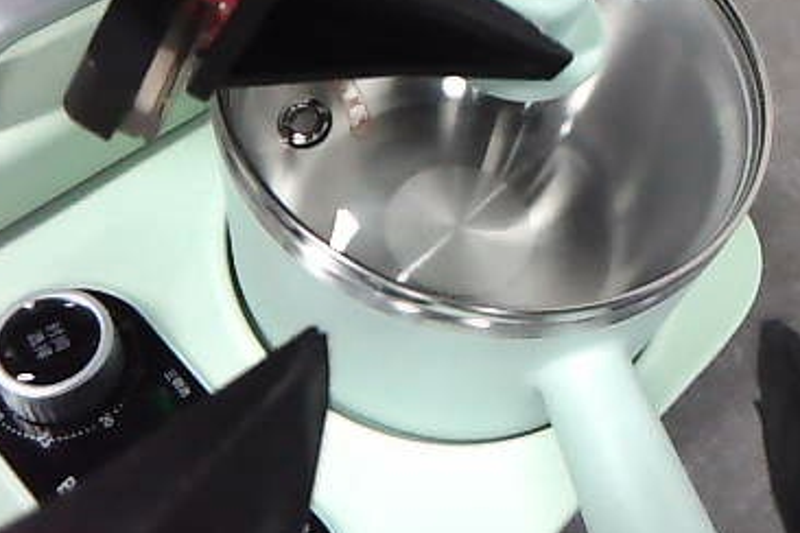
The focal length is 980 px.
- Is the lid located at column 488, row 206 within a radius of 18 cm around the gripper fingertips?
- No
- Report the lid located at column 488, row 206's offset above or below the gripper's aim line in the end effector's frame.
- Down: 8.4 cm
